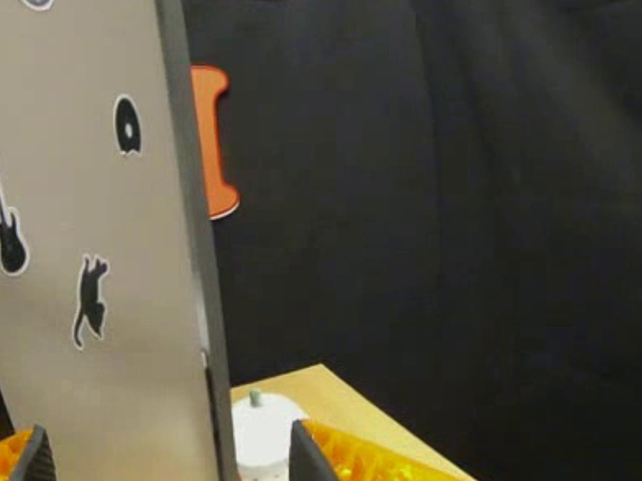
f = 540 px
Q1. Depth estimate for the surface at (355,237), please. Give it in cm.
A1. ~111.4 cm

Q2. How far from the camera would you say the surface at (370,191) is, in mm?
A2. ~1103 mm

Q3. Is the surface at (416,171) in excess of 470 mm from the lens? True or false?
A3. true

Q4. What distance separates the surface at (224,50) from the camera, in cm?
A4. ~88.4 cm

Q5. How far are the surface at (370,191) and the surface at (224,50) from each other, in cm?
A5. ~44.3 cm

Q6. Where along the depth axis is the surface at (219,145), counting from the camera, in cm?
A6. ~92.0 cm

